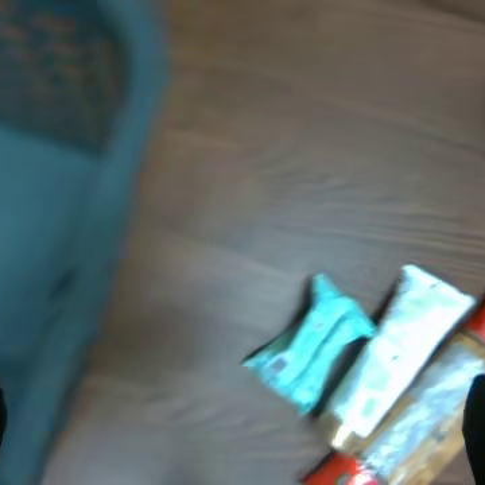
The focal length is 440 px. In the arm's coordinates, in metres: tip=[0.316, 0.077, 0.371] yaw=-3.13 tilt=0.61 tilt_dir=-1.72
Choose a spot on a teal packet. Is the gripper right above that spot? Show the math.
Teal packet: at (290, 364)
Where the gripper would land: (187, 324)
Offset right in the image ≈ 0.104 m
Offset up in the image ≈ -0.037 m
Image right, in the arm's axes = (cos(yaw), sin(yaw)) = (cos(-3.13), sin(-3.13)) = (-1.000, -0.012)
Image up, in the arm's axes = (-sin(yaw), cos(yaw)) = (0.012, -1.000)
Move = offset right × image right + offset up × image up = 0.104 × (-1.000, -0.012) + (-0.037) × (0.012, -1.000) = (-0.104, 0.036) m
New position = tip + move = (0.316, 0.077) + (-0.104, 0.036) = (0.212, 0.113) m
Length of the move = √((-0.104)² + 0.036²) = 0.110 m
Lined up (within 0.02 m)? 0.110 ≥ 0.02, so no
